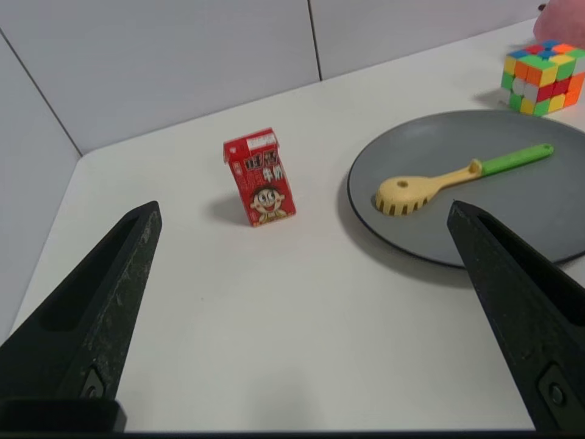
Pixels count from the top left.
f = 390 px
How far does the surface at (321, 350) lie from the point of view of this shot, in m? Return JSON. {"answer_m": 0.290}
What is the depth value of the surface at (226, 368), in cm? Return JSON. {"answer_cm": 29.3}
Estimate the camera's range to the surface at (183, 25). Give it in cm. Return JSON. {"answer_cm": 53.3}
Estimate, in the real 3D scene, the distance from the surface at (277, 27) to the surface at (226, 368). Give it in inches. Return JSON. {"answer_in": 18.7}
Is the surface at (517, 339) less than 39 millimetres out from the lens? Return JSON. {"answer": false}
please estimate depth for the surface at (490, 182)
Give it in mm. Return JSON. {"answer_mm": 373}
